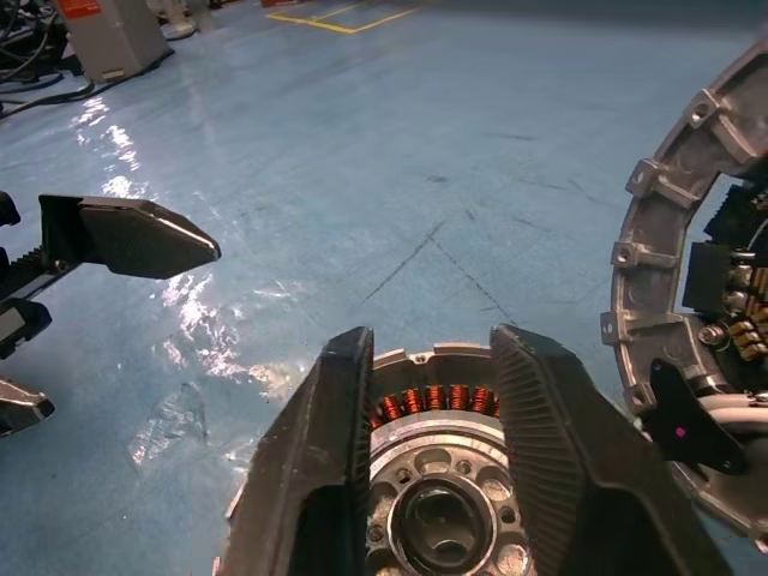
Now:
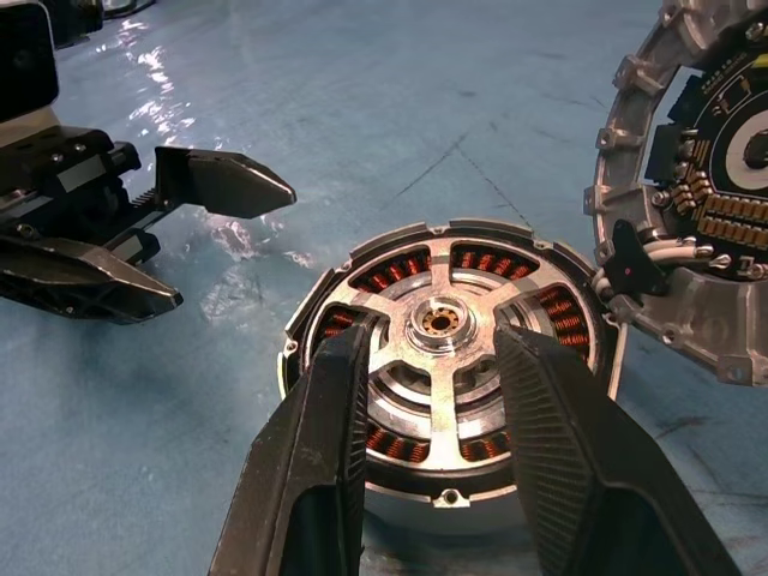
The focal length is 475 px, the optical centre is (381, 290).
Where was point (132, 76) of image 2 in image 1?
[79, 160]
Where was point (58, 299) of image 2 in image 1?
out of view
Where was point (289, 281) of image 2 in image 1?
[241, 411]
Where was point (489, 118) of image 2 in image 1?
[463, 205]
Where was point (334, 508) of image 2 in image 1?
on the gripper
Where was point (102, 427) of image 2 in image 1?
out of view
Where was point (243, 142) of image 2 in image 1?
hidden
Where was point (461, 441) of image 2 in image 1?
out of view
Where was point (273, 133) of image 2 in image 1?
[227, 224]
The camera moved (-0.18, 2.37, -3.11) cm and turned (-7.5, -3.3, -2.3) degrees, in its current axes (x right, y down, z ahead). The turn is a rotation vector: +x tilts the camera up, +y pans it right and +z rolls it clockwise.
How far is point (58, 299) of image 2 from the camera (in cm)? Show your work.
Match in image 1: out of view, so can't triangulate
Depth by eye ≈ 16.1 cm
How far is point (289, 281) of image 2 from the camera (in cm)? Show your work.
Match in image 1: (241, 411)
Lens distortion: small
Without the rotation = (241, 411) rotated by (7.5, 3.3, 2.3) degrees = (270, 340)
Parallax in y = 340 − 281 = 59 px
Pixels from centre = 340 − 290 = 50 px
Depth = (focal length × move down − pixels from centre × move ahead) / parallax = (475 × 2.37 − 50 × (-3.11)) / 59 = (1125.75 − (-155.5)) / 59 = 1281.25 / 59 = 21.7 cm
